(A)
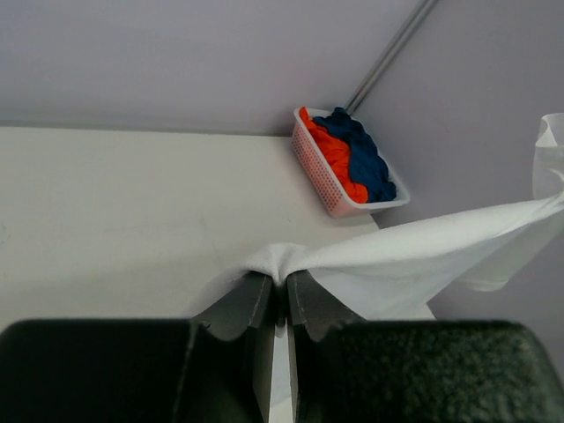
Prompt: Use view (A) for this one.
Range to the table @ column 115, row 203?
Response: around 0.646 m

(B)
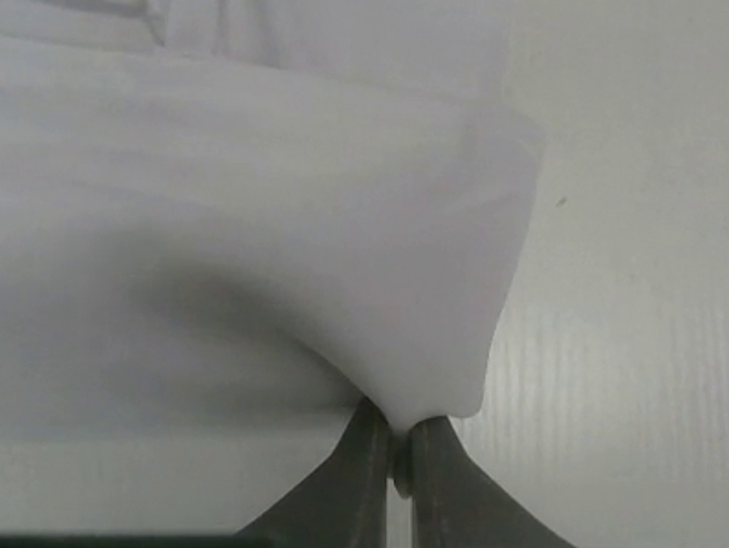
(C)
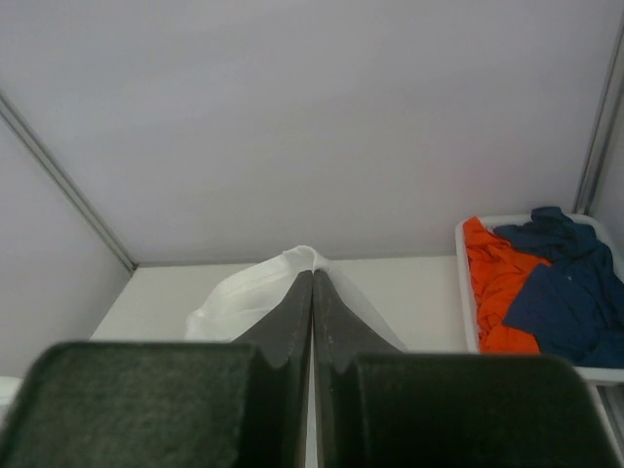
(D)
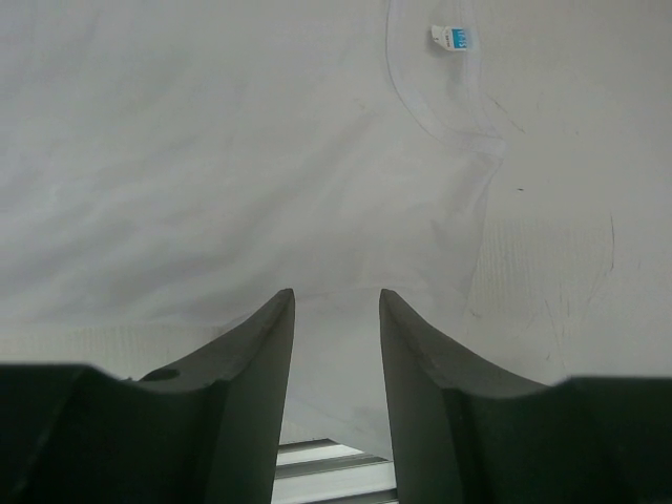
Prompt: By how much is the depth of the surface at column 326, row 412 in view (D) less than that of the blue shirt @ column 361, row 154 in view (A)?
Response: 0.657 m

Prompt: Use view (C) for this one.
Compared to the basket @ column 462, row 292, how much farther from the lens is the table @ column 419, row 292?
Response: around 0.143 m

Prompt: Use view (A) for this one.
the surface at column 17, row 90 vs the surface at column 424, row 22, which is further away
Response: the surface at column 424, row 22

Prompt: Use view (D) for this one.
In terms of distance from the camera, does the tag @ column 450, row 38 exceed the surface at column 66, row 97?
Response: yes

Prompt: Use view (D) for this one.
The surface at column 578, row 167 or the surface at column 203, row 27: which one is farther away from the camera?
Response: the surface at column 578, row 167

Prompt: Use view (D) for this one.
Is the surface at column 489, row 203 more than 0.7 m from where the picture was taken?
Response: no

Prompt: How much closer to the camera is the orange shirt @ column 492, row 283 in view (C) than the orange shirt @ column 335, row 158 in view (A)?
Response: 0.225 m

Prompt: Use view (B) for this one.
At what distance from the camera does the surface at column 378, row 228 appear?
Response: around 0.212 m

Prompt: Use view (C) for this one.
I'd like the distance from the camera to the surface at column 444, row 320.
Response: around 0.765 m

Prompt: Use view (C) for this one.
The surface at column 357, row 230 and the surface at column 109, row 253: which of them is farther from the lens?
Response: the surface at column 109, row 253

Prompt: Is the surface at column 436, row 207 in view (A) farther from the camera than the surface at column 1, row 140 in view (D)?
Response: yes

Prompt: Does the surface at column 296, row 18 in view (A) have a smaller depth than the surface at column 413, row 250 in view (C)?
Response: yes

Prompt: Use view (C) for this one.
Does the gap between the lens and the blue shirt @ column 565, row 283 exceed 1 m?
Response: no

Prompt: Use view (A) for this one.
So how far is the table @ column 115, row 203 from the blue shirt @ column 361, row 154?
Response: around 0.636 m

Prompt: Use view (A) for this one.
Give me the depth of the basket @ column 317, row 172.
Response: around 0.912 m

